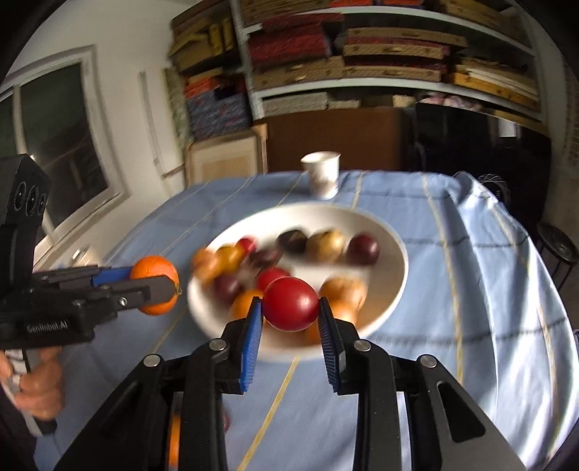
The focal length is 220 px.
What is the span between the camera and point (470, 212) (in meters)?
0.311

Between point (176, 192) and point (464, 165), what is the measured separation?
1867mm

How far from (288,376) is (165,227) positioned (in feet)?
1.460

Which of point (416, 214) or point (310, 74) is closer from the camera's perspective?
point (416, 214)

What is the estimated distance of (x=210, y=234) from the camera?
0.403 meters

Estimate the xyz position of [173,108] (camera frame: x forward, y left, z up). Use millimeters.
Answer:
(1241, 864, 1024)

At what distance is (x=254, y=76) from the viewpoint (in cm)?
103.1

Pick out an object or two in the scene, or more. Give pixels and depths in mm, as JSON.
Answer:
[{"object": "small glossy red tomato", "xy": [291, 303], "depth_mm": 110}, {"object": "shared white bowl", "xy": [394, 254], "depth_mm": 237}]

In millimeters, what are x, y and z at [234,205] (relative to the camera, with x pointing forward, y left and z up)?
(494, 129, 95)

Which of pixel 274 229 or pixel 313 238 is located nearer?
pixel 313 238

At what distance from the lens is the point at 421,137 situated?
869 millimetres

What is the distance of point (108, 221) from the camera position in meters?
1.012

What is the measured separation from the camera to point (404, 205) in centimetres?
38.4

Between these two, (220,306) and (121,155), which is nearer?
(220,306)

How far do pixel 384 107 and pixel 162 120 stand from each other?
143.2cm

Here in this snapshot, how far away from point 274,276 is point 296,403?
0.390 ft

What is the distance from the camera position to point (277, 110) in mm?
1172

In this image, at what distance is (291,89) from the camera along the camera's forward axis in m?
1.039
